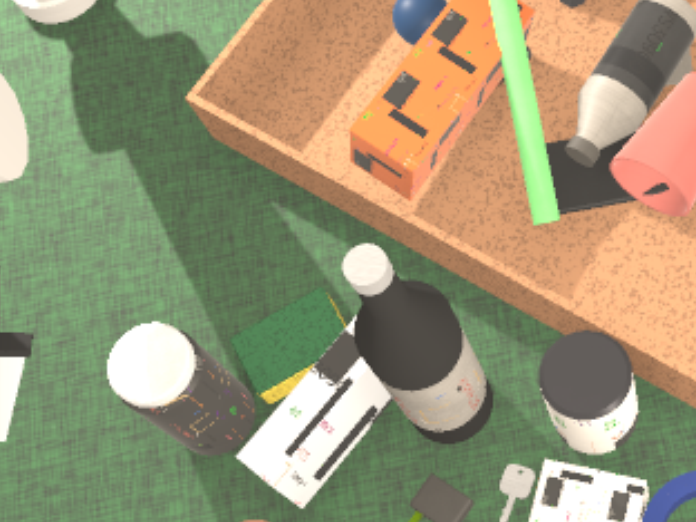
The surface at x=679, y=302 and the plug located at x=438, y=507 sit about 11 inches from each other.
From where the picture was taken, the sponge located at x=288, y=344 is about 43 inches away.
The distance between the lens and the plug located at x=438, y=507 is 40 inches.
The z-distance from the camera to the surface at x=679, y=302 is 41 inches.
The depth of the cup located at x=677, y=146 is 40 inches.
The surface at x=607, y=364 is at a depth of 37 inches.
